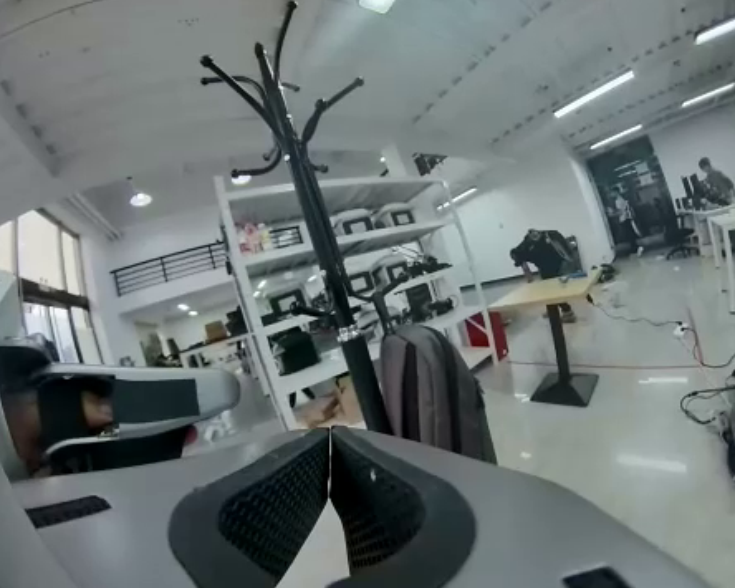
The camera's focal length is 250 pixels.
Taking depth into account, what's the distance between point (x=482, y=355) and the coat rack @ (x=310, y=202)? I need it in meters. 2.30 metres.
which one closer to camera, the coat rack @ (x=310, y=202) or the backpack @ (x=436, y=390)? The backpack.
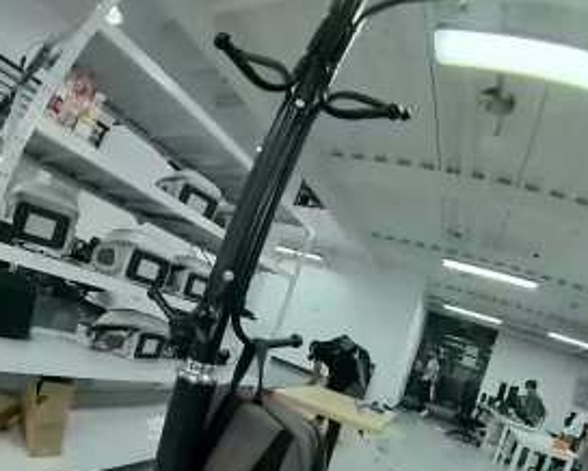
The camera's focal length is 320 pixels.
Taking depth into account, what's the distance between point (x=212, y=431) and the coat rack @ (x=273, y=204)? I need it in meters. 0.29 metres.
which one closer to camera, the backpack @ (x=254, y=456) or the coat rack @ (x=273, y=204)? The backpack.
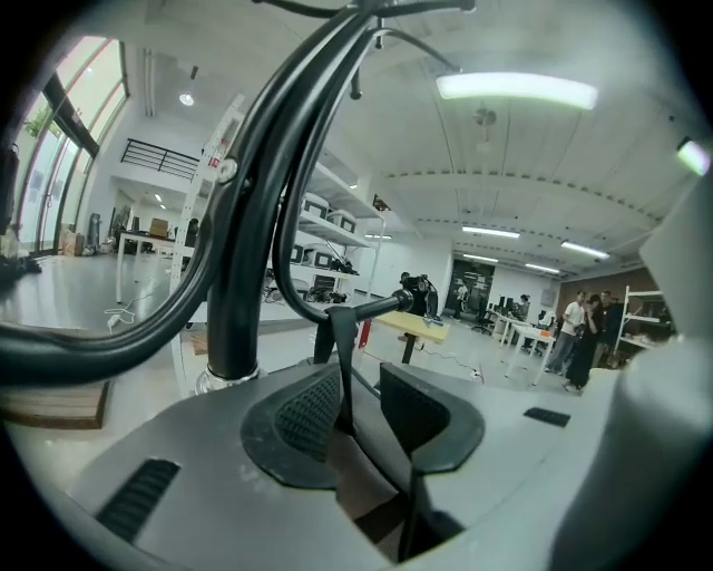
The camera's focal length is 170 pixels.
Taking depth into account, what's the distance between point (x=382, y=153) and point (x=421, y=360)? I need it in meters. 3.15 metres.
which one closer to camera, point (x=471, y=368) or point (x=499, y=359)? Point (x=471, y=368).
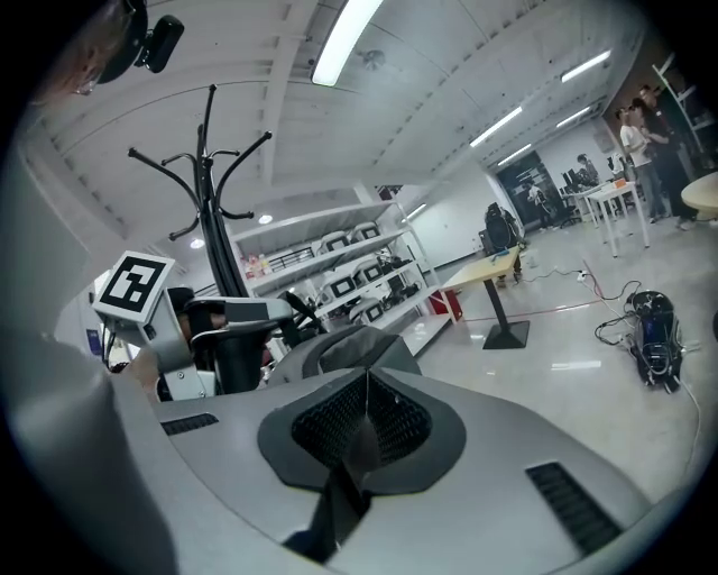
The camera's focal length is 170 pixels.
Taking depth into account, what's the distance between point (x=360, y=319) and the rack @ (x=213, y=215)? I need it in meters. 1.54 metres.
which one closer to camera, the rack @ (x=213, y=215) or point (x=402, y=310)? The rack @ (x=213, y=215).
